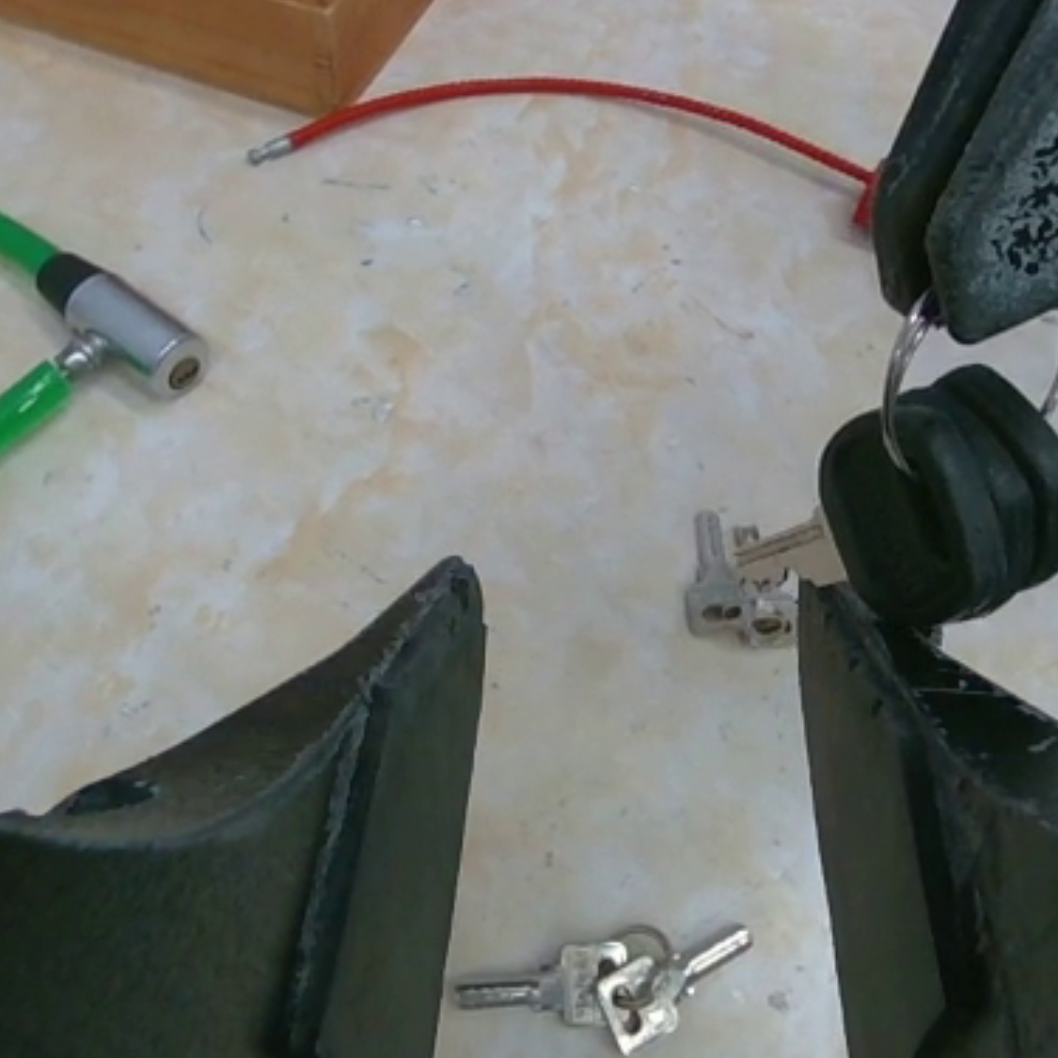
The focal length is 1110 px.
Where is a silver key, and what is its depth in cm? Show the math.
Pixel: (641, 994)
Opposite edges: (607, 1019), (749, 948)
Span in the image = sqrt((749 - 607)^2 + (1019 - 948)^2) = 159 px
Actual span ≈ 3.9 cm
Depth = focal length * actual span / span in the image = 1110 * 3.9 / 159 = 27.2 cm
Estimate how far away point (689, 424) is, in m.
0.360
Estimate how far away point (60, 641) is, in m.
0.289
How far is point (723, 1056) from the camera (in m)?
0.256
